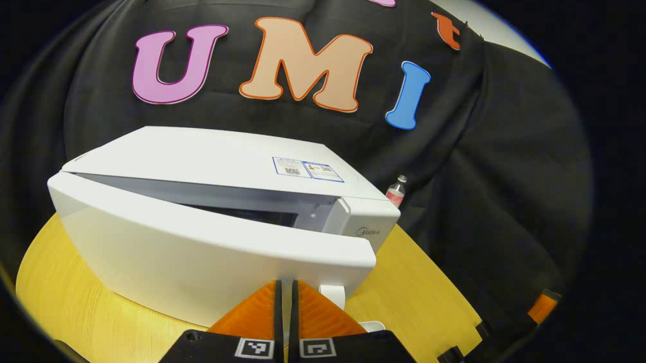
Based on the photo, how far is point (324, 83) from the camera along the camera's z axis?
52.7cm

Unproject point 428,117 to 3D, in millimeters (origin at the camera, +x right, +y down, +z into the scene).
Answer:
(406, -274, 671)

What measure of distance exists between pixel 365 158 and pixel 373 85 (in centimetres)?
28.2

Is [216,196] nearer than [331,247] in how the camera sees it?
No

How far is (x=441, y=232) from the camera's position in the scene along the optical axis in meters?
0.82

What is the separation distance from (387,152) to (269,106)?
16.88 inches

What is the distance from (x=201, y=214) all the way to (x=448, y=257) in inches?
38.76

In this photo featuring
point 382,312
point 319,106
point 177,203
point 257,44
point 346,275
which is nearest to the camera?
point 346,275

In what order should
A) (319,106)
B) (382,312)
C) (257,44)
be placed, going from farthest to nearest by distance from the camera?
(319,106), (257,44), (382,312)

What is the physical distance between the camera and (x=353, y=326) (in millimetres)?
77

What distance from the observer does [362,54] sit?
508 mm

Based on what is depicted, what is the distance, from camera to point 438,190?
82.0 centimetres

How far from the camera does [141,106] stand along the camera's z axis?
394 mm

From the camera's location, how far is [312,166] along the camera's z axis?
26.7 cm

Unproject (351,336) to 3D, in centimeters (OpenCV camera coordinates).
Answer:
(1.6, 7.4, 6.4)

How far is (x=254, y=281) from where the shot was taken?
121 mm

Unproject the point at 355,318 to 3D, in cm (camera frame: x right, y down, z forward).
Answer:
(7.2, 27.8, 29.4)

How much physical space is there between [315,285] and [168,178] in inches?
6.33

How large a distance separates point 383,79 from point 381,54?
0.338 ft

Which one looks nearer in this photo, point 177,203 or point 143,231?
point 143,231

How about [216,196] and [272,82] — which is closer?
[216,196]

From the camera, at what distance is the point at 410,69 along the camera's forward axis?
56.1 centimetres

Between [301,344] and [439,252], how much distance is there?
98.7cm
